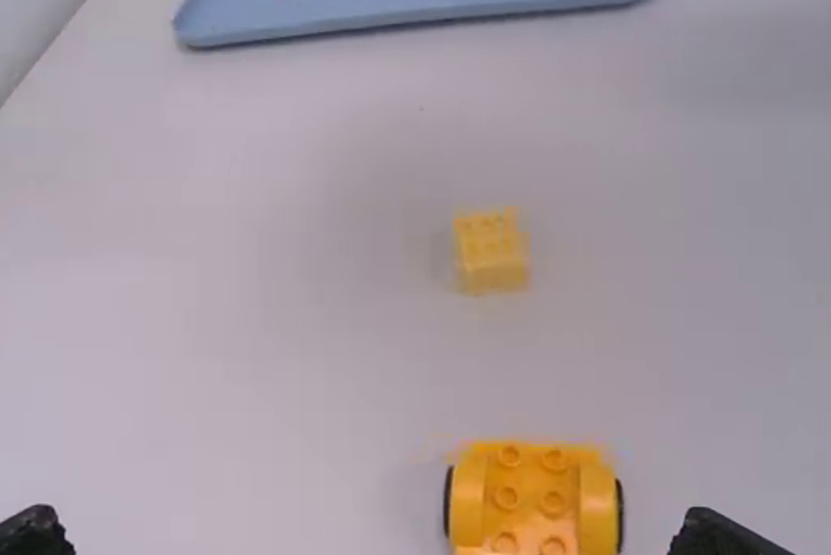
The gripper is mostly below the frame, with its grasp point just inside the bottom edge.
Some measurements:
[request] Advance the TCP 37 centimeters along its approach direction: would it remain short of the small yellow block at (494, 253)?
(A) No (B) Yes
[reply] (A) No
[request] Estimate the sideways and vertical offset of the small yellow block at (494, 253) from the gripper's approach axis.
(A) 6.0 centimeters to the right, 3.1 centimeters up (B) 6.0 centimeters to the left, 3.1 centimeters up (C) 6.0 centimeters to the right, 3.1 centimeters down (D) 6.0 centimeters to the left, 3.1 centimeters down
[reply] (C) 6.0 centimeters to the right, 3.1 centimeters down
